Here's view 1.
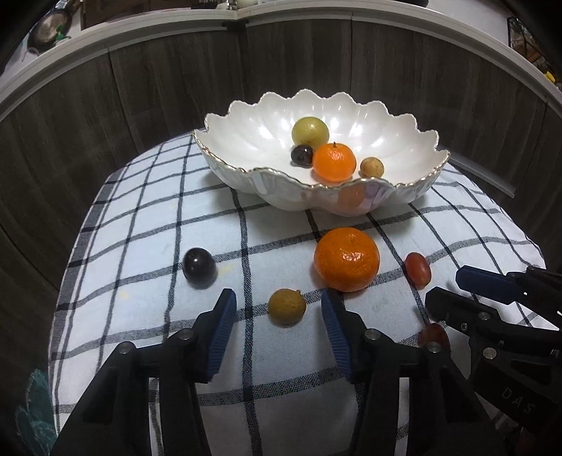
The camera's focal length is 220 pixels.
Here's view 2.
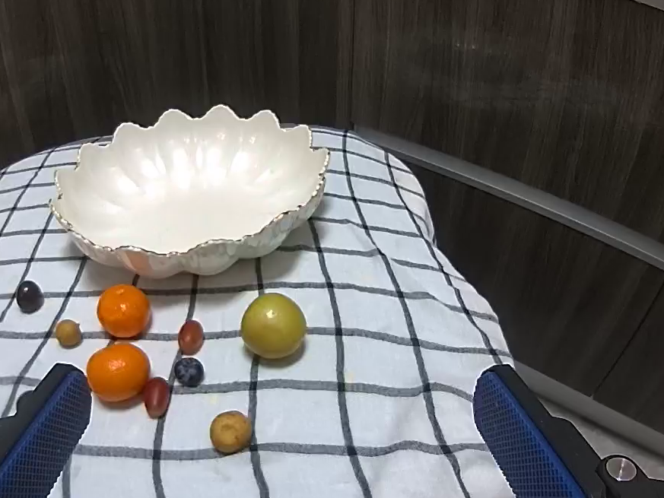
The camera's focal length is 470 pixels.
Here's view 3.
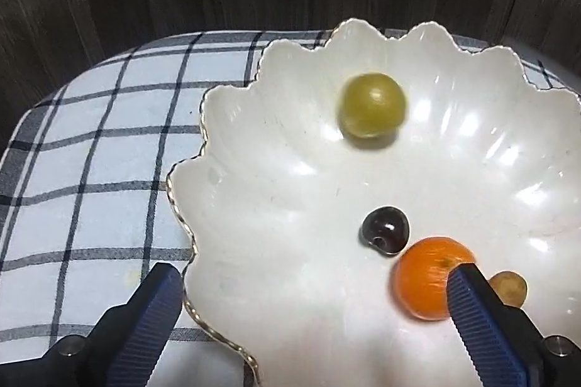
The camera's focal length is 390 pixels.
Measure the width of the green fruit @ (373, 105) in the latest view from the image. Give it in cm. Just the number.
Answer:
4.6
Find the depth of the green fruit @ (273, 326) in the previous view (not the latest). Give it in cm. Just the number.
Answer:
31.8
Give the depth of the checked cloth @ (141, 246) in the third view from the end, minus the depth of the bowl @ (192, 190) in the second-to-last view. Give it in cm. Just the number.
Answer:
-35.6
